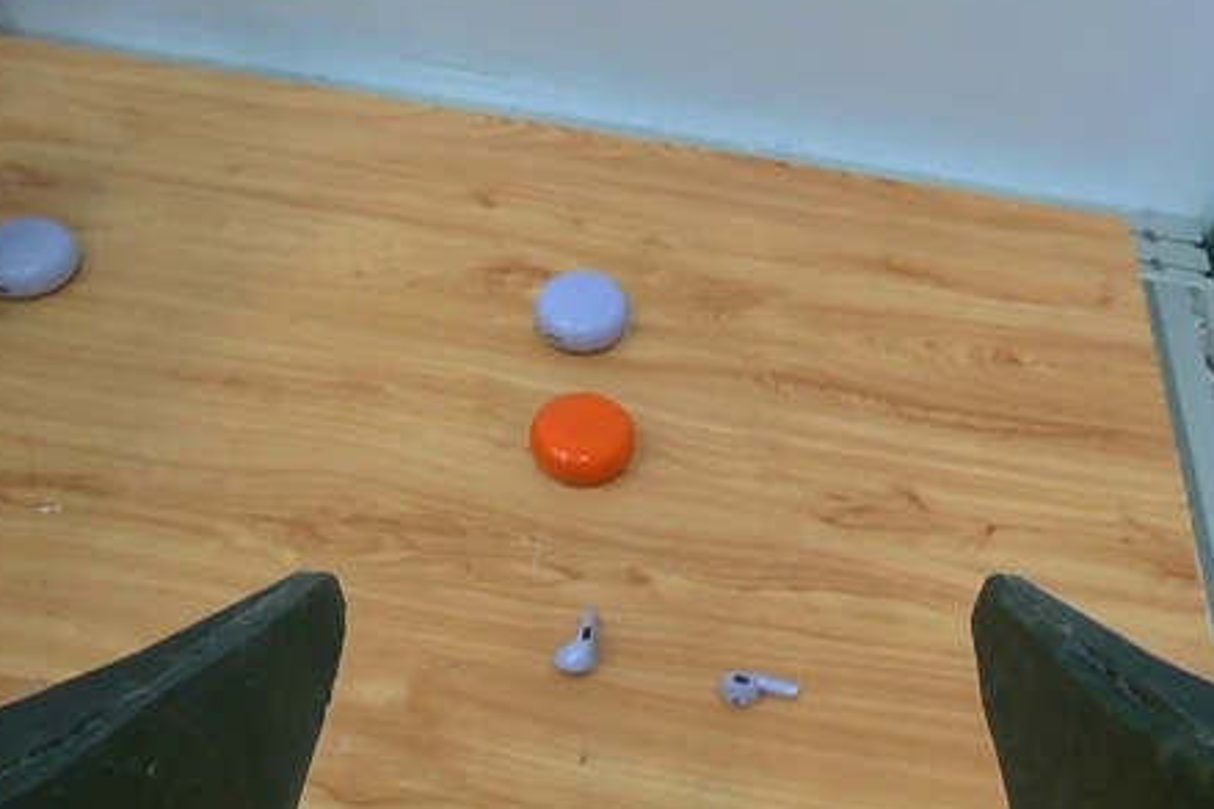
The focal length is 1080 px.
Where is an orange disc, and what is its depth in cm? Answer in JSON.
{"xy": [583, 434], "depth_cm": 50.0}
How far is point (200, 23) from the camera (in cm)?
70.9
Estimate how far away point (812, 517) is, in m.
0.507
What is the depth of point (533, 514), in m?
0.492
